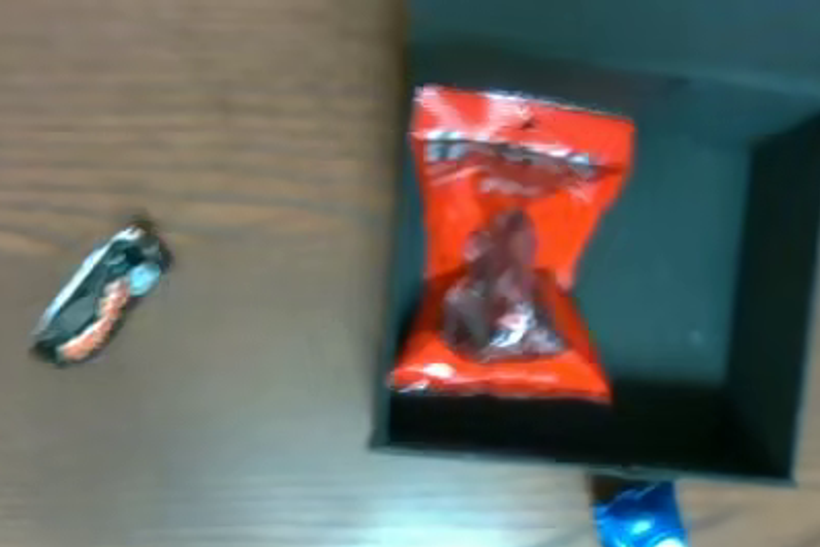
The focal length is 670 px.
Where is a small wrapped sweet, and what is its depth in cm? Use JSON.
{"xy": [102, 294], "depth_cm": 33.9}
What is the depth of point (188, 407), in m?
0.368
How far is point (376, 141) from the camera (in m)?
0.366
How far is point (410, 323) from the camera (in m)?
0.371
